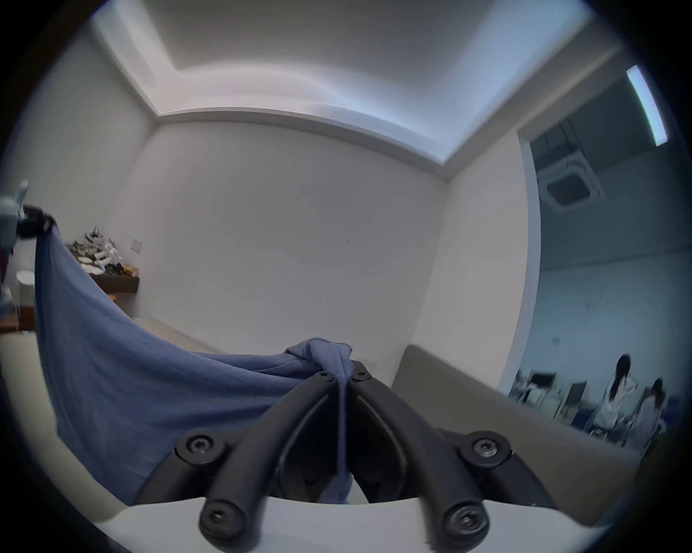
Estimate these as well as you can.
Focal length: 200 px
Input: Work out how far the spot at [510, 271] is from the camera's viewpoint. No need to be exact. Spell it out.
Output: sixty-nine centimetres
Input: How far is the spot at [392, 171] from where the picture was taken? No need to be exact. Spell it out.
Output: one hundred forty-six centimetres
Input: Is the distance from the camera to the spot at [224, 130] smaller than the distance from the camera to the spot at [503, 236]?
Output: nope
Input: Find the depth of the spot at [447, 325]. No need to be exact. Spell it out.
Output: one hundred five centimetres
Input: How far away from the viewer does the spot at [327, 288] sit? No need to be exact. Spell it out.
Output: one hundred thirty-five centimetres
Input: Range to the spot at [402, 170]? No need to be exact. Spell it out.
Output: one hundred forty-seven centimetres
